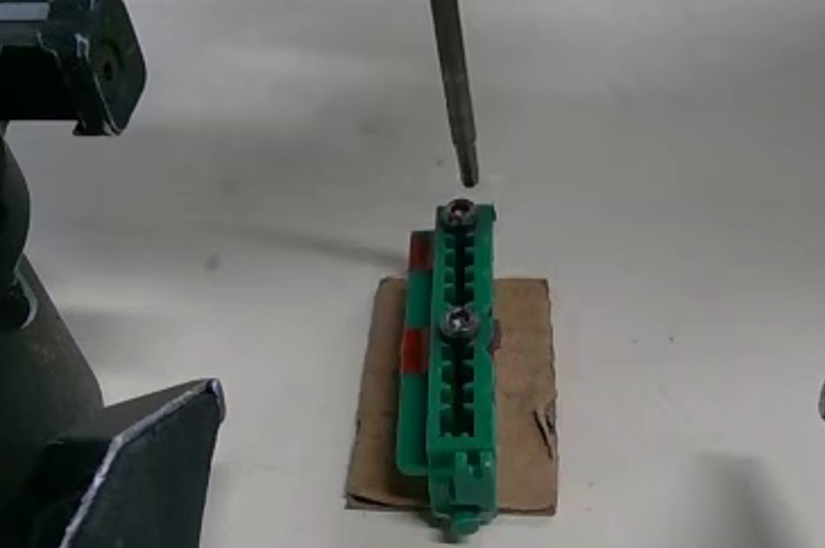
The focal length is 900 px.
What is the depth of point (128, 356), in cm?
13.0
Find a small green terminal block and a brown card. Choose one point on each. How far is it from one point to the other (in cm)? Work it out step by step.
Small green terminal block: pixel (452, 334), depth ≈ 11.3 cm
Brown card: pixel (524, 300), depth ≈ 13.2 cm
Difference in the image plane ≈ 1.2 cm
Depth difference = 13.2 − 11.3 = 1.9 cm
Straight-line distance = √(difference in the image plane² + depth difference²) = √(1.2² + 1.9²) = 2.2 cm
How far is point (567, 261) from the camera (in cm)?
13.8
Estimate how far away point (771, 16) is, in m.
0.180
